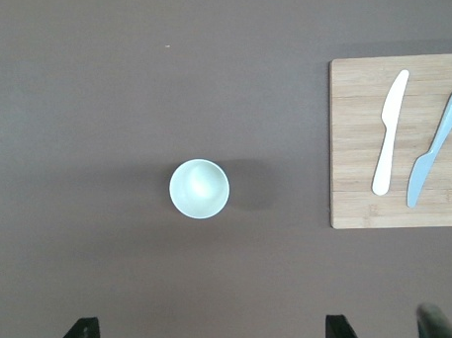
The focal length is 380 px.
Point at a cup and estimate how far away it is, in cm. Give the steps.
Location: (199, 183)
Edges: (169, 189), (228, 189)
Apparent size = 228 − 169 = 59 px
Actual size ≈ 8.1 cm
Distance from the camera = focal length × actual size / apparent size = 380 × 8.1 / 59 = 52.2 cm
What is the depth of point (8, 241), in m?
0.594
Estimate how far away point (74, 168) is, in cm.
57.2
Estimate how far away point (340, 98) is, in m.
0.524
